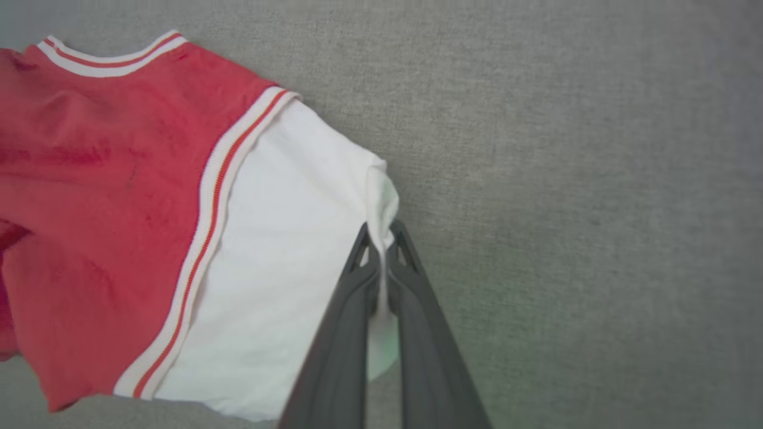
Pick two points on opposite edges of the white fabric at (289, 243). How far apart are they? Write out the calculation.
Actual size ≈ 13.4 cm
Endpoints: (188, 400), (354, 144)
Size in pixels = √((354 - 188)² + (400 - 144)²) = 305 px
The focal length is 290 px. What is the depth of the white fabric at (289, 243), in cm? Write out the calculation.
Depth = focal length × actual size / size in pixels = 290 × 13.4 / 305 = 12.7 cm
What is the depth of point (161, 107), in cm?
15.9
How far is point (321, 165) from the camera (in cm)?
13.0
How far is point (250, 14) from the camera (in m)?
0.181
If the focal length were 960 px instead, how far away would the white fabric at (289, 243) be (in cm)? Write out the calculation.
Depth = focal length × actual size / size in pixels = 960 × 13.4 / 305 = 42.2 cm
